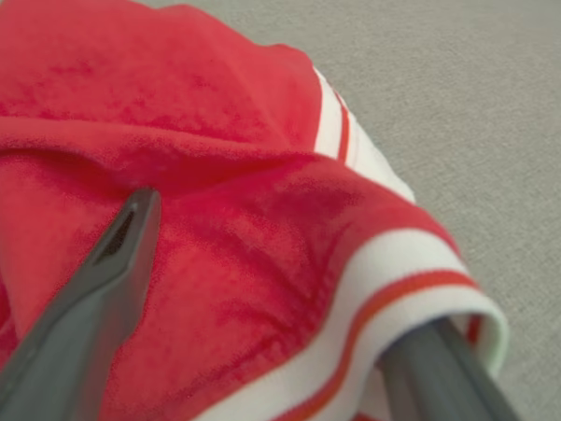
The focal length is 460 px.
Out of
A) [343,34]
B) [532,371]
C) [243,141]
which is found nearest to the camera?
[243,141]

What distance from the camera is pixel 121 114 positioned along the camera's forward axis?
0.332 ft

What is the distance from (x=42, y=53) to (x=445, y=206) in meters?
0.199

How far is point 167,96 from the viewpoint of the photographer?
0.340 feet

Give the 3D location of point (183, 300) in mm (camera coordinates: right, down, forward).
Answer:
(-20, 18, 95)

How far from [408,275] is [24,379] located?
0.060 m

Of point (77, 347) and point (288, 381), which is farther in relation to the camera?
point (288, 381)

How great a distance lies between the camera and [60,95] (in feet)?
0.329

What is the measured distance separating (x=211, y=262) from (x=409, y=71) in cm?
26.2

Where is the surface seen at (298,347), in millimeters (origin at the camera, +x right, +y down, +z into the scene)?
(3, 28, 94)

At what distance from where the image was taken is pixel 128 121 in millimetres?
101

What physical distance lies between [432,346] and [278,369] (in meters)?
0.035

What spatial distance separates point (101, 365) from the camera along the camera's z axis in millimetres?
74

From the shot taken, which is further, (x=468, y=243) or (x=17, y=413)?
(x=468, y=243)

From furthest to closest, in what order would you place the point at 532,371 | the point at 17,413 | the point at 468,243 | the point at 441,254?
1. the point at 468,243
2. the point at 532,371
3. the point at 441,254
4. the point at 17,413

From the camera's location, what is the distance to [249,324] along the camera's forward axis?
0.096 m

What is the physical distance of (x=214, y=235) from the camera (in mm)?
100

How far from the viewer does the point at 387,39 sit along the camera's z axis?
34.1cm

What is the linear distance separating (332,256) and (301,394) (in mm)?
28

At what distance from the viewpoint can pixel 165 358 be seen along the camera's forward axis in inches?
3.59

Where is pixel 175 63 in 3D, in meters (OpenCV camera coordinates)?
(-0.025, -0.036, 0.107)

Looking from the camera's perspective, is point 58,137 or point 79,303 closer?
point 79,303
